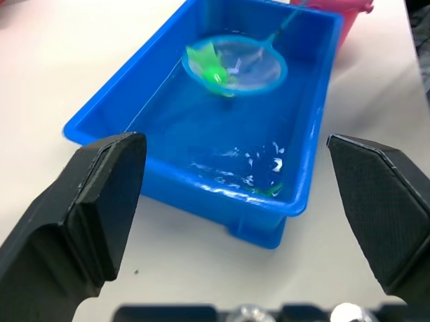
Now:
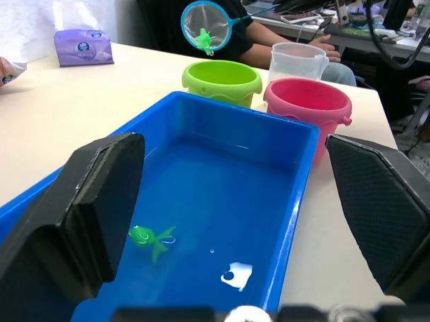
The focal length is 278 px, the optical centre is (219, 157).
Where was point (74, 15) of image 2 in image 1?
out of view
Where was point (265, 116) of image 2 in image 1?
[290, 8]
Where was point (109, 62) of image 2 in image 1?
out of view
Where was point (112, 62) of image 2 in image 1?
out of view
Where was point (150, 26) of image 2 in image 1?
out of view
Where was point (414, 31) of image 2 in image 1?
out of view
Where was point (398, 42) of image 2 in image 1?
out of view
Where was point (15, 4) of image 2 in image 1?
out of view
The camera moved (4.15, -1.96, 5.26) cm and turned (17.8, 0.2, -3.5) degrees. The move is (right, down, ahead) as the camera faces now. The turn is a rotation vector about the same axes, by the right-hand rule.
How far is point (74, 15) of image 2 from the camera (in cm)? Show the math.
Same point in image 1: out of view, so can't triangulate
Estimated depth: about 73.0 cm
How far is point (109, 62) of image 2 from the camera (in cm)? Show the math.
Same point in image 1: out of view, so can't triangulate
Estimated depth: about 67.0 cm
